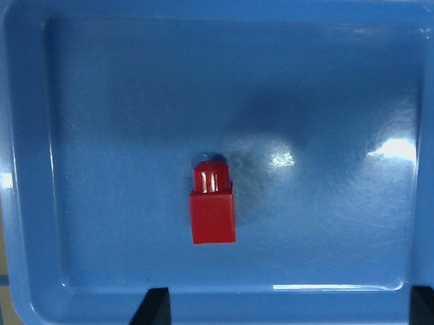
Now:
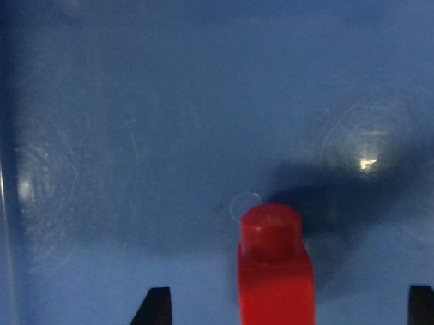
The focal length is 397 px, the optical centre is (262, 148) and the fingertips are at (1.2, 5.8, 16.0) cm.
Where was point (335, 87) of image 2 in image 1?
[253, 89]
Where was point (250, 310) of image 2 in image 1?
[197, 218]
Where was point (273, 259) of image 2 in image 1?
[211, 191]
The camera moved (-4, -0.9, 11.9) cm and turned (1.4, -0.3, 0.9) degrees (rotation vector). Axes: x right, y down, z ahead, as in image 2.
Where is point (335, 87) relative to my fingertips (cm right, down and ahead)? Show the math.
Same point in image 1: (253, 89)
Lens distortion: small
With the camera's turn undone = (253, 89) rotated by (-1.4, 0.3, -0.9) degrees = (254, 99)
Shift in x = 254 - 335 = -81 px
Pixels from centre = 254 - 262 = -8 px
Depth = (focal length * move right - pixels from centre * move ahead) / shift = (397 * (-4) - (-8) * 11.9) / (-81) = (-1588 - (-95.2)) / (-81) = -1492.8 / (-81) = 18.4 cm
Right of the camera = (x - centre x) * depth / focal length = (335 - 262) * 18.4 / 397 = 3.4 cm
Down from the camera = (y - centre y) * depth / focal length = (87 - 148) * 18.4 / 397 = -2.8 cm
From the fingertips = (right, down, depth) - fingertips = (3.4, -2.8, 18.4) - (1.2, 5.8, 16.0) = (2.2, -8.6, 2.4) cm
Is that point where the fingertips would close? no
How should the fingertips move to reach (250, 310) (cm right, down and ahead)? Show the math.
Same point in image 1: (197, 218)
Lens distortion: small
With the camera's turn undone = (197, 218) rotated by (-1.4, 0.3, -0.9) degrees = (200, 229)
Shift in y = 229 - 310 = -81 px
Pixels from centre = 229 - 148 = 81 px
Depth = (focal length * move down - pixels from centre * move ahead) / shift = (397 * (-0.9) - 81 * 11.9) / (-81) = (-357.3 - 963.9) / (-81) = -1321.2 / (-81) = 16.3 cm
Right of the camera = (x - centre x) * depth / focal length = (250 - 262) * 16.3 / 397 = -0.5 cm
Down from the camera = (y - centre y) * depth / focal length = (310 - 148) * 16.3 / 397 = 6.7 cm
From the fingertips = (right, down, depth) - fingertips = (-0.5, 6.7, 16.3) - (1.2, 5.8, 16.0) = (-1.7, 0.9, 0.3) cm
Is that point where the fingertips would close? yes
